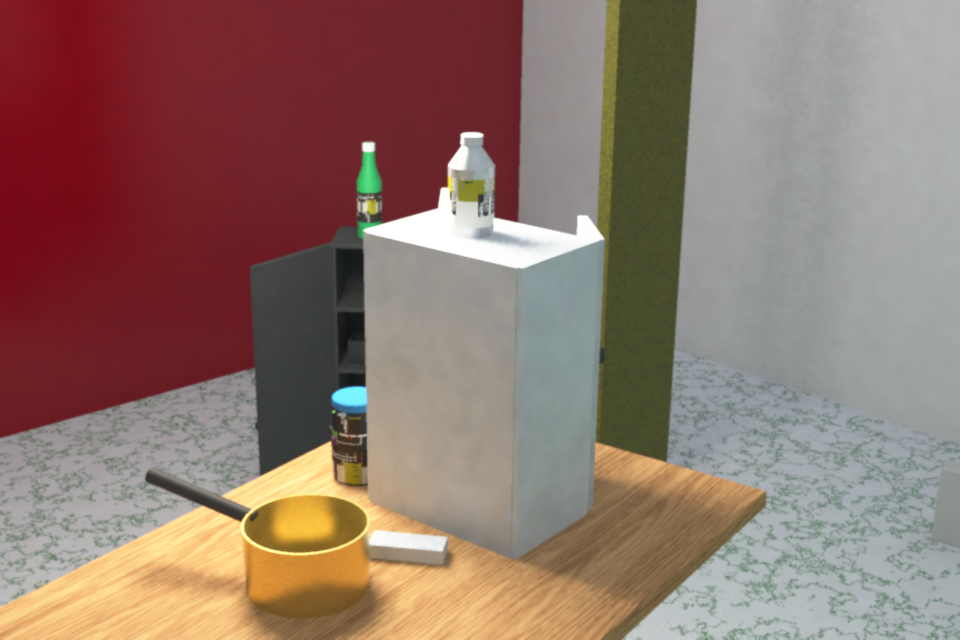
the surface at [4, 141] to the pot @ [294, 532] dist: 2.43 meters.
closer to camera (the surface at [81, 402] vs the block @ [408, 547]): The block @ [408, 547].
depth reading for the bottle @ [471, 190]: 1.79 meters.
the jar @ [349, 436] z-depth: 2.00 meters.
d(the bottle @ [471, 190], the surface at [265, 545]): 0.57 meters.
the pot @ [294, 532] z-depth: 1.81 meters.
camera depth of the surface at [542, 458]: 1.82 meters.
